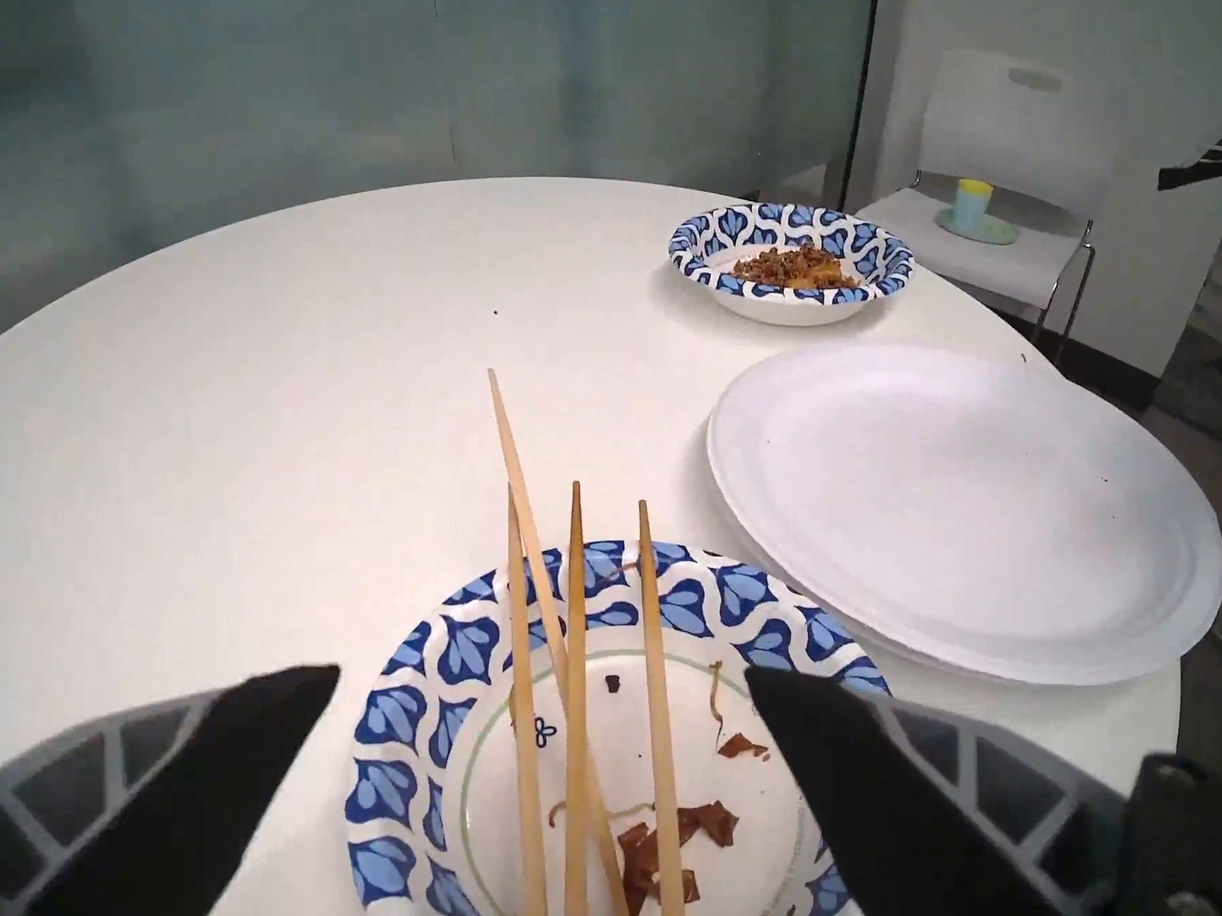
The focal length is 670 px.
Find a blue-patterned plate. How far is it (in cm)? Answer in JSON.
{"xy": [733, 233], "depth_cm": 55.0}
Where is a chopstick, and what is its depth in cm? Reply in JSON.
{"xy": [519, 584], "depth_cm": 25.6}
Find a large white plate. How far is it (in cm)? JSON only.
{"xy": [964, 503], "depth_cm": 32.1}
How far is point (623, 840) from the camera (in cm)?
22.5
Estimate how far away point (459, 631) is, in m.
0.252
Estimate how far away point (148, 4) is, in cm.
60.5
